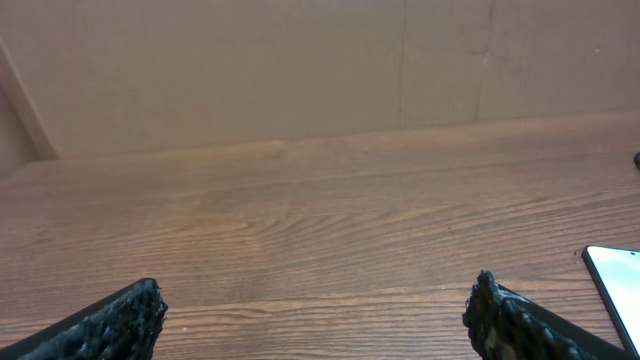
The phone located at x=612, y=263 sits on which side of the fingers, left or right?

right

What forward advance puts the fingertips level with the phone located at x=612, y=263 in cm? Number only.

15.7

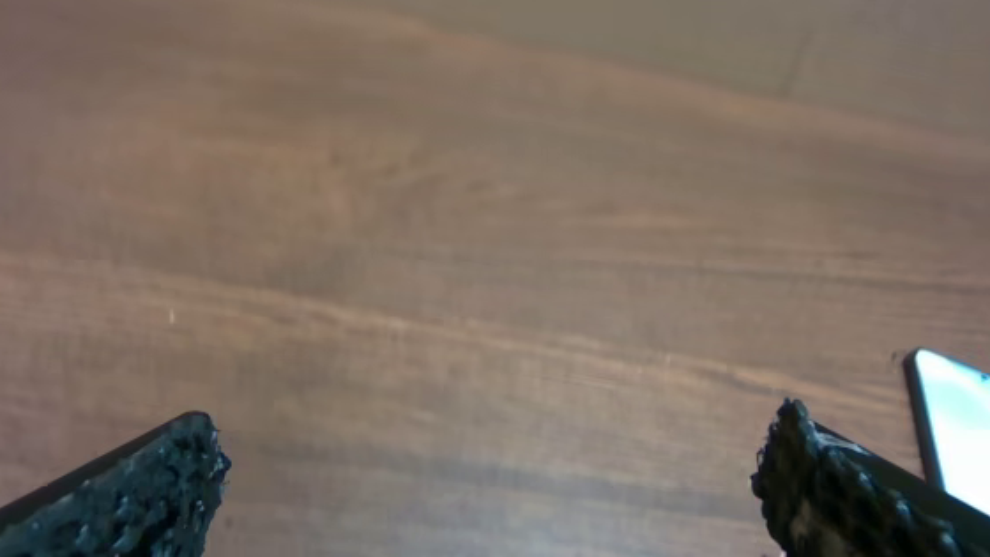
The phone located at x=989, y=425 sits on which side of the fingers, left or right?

right

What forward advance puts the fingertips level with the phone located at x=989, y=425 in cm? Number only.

14.2

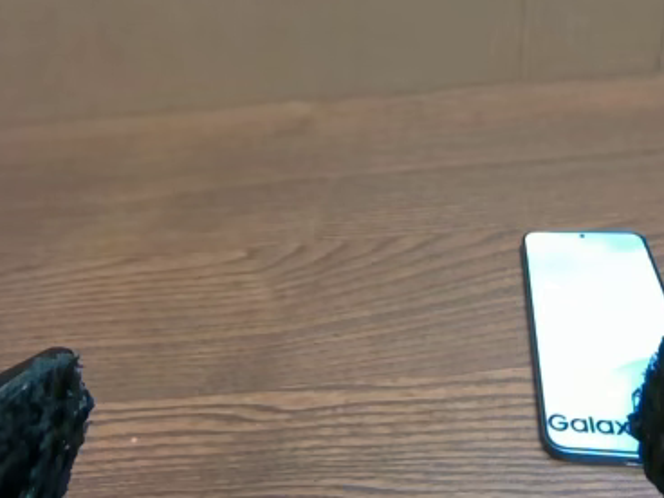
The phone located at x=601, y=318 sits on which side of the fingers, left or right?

right

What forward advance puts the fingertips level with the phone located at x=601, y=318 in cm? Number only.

17.3

